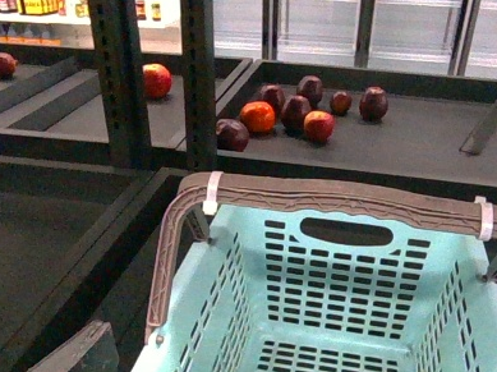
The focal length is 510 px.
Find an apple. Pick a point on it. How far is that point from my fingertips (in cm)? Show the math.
Where the fingertips would meet: pixel (317, 337), depth ~ 10.2 cm
Apple: pixel (320, 124), depth ~ 120.6 cm
Forward = object depth - fingertip depth = 120.6 - 10.2 = 110.4 cm
Right of the fingertips ~ 10.2 cm
Down from the fingertips ~ -26.9 cm
Straight-line distance = sqrt(forward**2 + right**2 + down**2) = sqrt(110.4**2 + 10.2**2 + (-26.9)**2) = 114.1 cm
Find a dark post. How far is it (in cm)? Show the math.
Pixel: (201, 56)
Edges: (182, 43), (213, 42)
Size in the image = sqrt((213 - 182)**2 + (43 - 42)**2) = 31 px
Real size ~ 4.9 cm
Distance from the camera = focal length * real size / size in the image = 510 * 4.9 / 31 = 80.6 cm
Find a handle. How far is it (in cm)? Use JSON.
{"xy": [328, 197], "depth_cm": 37.0}
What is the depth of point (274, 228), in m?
0.591
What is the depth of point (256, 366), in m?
0.620
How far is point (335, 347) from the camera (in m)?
0.649
